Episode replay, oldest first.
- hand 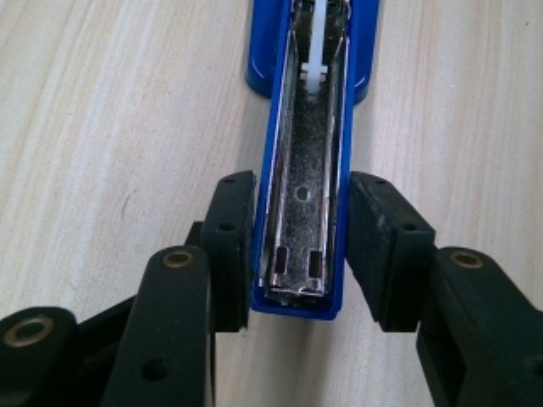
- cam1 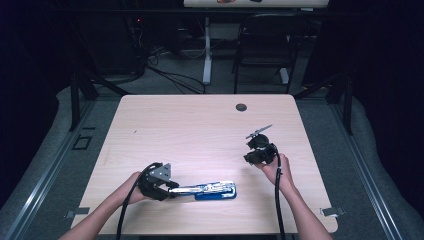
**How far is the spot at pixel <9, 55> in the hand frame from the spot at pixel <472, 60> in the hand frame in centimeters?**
Close to 19.5cm.

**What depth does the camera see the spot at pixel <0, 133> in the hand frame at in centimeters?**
I'd say 14.2cm.

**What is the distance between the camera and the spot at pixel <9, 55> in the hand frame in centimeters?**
Maybe 15.2cm.

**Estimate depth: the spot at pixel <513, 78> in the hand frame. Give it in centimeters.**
It's about 15.6cm away.

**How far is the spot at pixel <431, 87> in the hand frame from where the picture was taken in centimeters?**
The depth is 15.3cm.

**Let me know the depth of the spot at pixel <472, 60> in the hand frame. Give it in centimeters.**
15.8cm.

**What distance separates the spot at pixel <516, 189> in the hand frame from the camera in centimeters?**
Depth: 14.2cm.

